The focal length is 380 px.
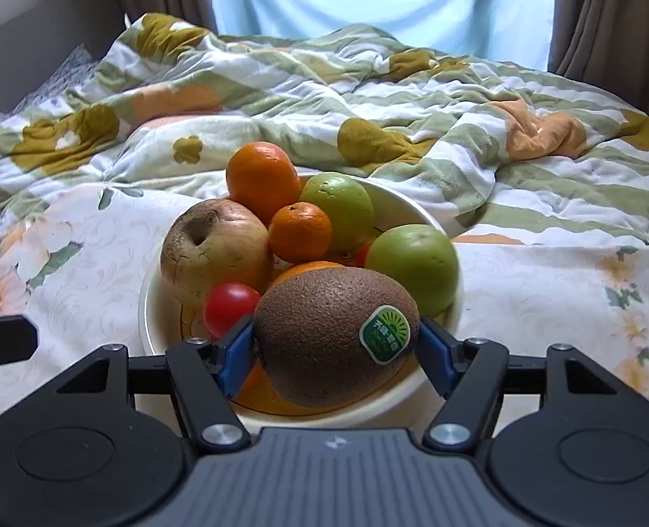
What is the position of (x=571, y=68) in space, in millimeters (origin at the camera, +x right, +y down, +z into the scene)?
(785, -599, 924)

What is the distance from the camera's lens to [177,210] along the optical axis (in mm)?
331

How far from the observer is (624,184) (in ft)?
1.798

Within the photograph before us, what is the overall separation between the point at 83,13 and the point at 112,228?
138.6 cm

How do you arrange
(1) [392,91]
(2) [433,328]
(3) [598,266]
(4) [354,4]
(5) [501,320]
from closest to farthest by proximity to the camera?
(2) [433,328] < (5) [501,320] < (3) [598,266] < (1) [392,91] < (4) [354,4]

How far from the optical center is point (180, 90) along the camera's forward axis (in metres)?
0.783

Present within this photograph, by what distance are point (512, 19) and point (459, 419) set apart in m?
1.422

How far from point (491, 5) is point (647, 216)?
946mm

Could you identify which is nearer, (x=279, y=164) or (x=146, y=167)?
(x=279, y=164)

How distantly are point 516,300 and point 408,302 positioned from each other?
0.147 m

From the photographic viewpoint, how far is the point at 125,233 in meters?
0.315

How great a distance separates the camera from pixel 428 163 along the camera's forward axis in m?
0.523

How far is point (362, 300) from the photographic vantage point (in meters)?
0.121

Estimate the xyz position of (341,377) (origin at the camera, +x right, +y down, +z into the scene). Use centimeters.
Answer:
(0.5, 3.5, 11.6)

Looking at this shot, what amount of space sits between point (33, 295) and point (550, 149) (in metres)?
0.820

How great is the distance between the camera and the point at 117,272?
285 millimetres

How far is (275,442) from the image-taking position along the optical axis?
2.32 inches

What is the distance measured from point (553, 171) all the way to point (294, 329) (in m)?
0.684

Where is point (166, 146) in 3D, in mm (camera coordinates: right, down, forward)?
(-310, -223, 689)

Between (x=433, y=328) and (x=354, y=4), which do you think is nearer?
(x=433, y=328)

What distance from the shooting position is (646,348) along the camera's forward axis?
7.55 inches

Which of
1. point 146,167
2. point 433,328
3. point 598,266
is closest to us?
point 433,328

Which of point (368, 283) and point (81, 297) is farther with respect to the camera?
point (81, 297)
